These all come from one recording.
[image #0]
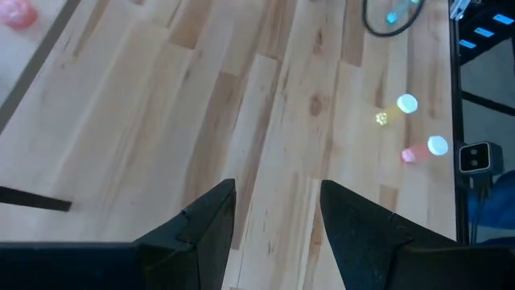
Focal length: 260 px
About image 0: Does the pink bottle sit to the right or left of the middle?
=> Right.
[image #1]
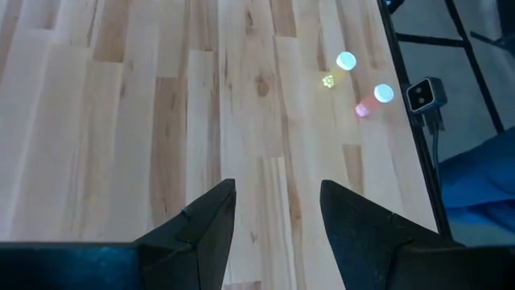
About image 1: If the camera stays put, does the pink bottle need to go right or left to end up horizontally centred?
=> Left.
